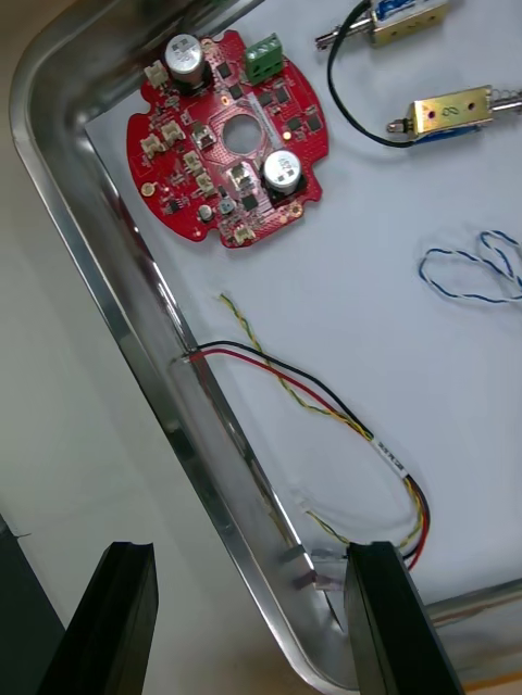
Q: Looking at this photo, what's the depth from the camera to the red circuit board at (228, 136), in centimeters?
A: 19.4 centimeters.
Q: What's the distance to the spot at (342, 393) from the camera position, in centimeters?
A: 21.0 centimeters.
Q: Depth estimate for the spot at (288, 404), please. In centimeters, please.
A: 21.6 centimeters.
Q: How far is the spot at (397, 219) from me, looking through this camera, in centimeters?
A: 19.2 centimeters.
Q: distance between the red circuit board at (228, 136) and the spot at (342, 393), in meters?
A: 0.132 meters.
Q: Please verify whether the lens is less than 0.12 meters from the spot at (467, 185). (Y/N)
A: N.
